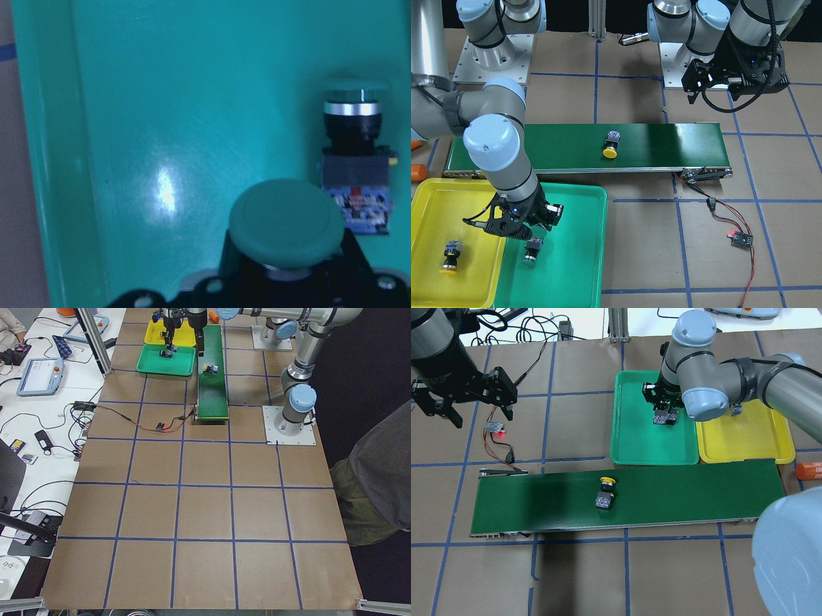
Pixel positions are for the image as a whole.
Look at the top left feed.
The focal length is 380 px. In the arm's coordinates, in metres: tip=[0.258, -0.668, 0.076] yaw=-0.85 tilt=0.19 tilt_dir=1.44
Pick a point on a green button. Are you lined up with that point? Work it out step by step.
Green button: at (285, 225)
Going straight down, the gripper lands at: (288, 251)
Gap right in the picture ≈ 0.001 m
Gap up in the picture ≈ 0.018 m
Picture right, in the arm's axes = (cos(yaw), sin(yaw)) = (cos(-0.85), sin(-0.85)) = (0.660, -0.751)
Picture up, in the arm's axes = (-sin(yaw), cos(yaw)) = (0.751, 0.660)
Move = gap right × picture right + gap up × picture up = 0.001 × (0.660, -0.751) + 0.018 × (0.751, 0.660) = (0.014, 0.011) m
New position = tip + move = (0.258, -0.668) + (0.014, 0.011) = (0.272, -0.657) m
Length of the move = √(0.014² + 0.011²) = 0.018 m
Lined up (within 0.02 m)? 0.018 < 0.02, so yes
